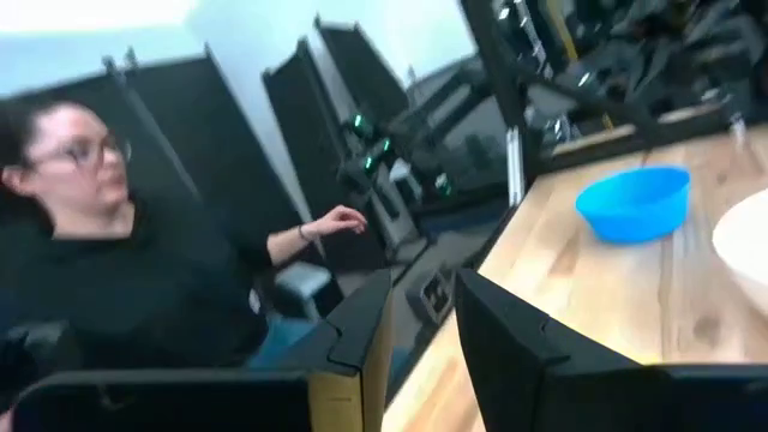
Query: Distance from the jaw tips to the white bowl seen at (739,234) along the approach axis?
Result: approx. 18.9 cm
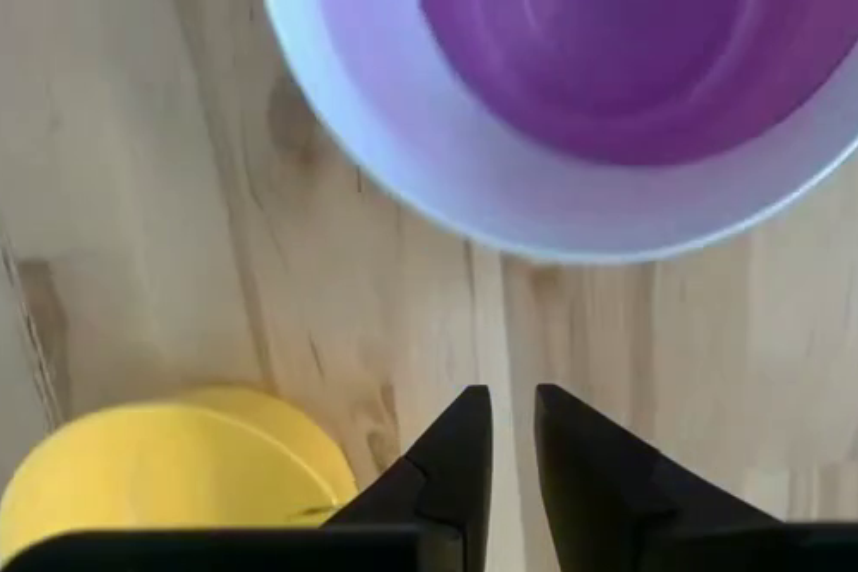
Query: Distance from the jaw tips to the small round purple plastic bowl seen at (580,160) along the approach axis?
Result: approx. 8.5 cm
